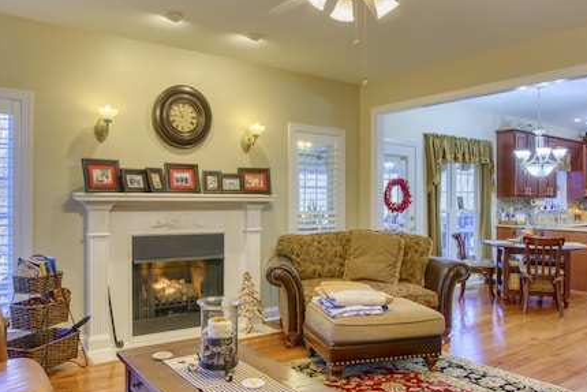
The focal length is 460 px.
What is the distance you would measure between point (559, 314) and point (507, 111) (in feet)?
11.7

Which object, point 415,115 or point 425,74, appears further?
point 415,115

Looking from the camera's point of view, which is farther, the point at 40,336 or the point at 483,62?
the point at 483,62

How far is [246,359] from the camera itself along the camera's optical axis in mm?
2313

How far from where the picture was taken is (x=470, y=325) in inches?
190

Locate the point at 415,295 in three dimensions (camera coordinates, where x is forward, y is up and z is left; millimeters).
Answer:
(4037, -871, -1062)

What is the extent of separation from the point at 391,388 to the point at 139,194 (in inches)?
98.4

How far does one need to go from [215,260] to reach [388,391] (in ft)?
6.95

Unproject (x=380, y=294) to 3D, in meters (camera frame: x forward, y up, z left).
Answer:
(3.48, -0.74, -0.65)

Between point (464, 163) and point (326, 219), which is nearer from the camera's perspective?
point (326, 219)

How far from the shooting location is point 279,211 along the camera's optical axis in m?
5.00

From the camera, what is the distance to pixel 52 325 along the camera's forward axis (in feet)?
10.8

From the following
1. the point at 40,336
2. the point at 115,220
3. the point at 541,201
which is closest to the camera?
the point at 40,336

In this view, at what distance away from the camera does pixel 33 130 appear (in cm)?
358

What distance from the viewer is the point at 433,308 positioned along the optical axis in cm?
410

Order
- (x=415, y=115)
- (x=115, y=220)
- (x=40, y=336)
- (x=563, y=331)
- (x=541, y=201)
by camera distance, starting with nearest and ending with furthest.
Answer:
1. (x=40, y=336)
2. (x=115, y=220)
3. (x=563, y=331)
4. (x=415, y=115)
5. (x=541, y=201)

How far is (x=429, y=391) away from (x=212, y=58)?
3.47 metres

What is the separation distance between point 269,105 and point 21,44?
7.68ft

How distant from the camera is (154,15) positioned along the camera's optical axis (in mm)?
3548

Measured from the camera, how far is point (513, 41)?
4.17m

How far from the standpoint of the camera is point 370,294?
3440mm

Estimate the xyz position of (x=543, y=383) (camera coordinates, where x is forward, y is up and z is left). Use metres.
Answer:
(3.26, -1.31, -1.75)

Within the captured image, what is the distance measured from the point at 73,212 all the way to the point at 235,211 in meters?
1.50
